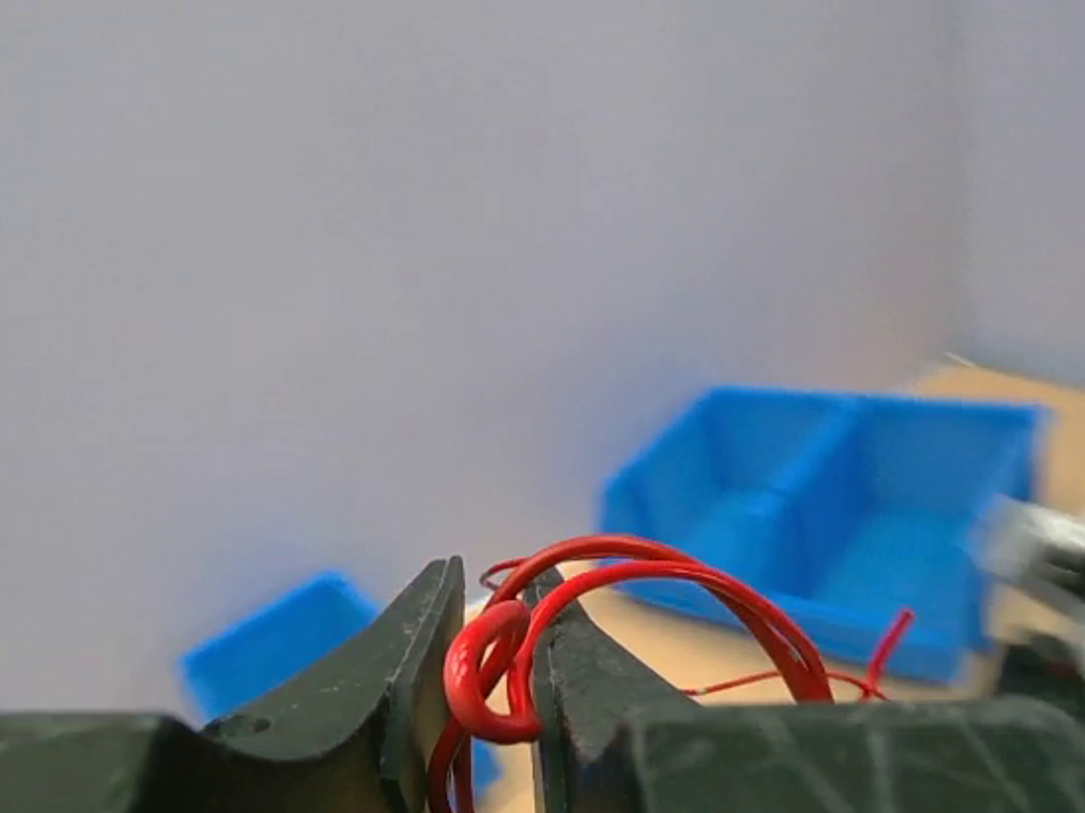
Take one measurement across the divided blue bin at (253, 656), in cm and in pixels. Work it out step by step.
Actual size: about 15.9 cm
Opposite edges: (190, 694), (361, 593)
Size in pixels = sqrt((361 - 190)^2 + (694 - 593)^2) = 199 px
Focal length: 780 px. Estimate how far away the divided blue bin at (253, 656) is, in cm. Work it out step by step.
Depth = focal length * actual size / size in pixels = 780 * 15.9 / 199 = 62.3 cm
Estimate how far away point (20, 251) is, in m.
0.53
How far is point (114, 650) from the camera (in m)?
0.66
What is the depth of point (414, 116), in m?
0.59
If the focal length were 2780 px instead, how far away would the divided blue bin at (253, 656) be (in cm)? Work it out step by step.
Depth = focal length * actual size / size in pixels = 2780 * 15.9 / 199 = 222.1 cm
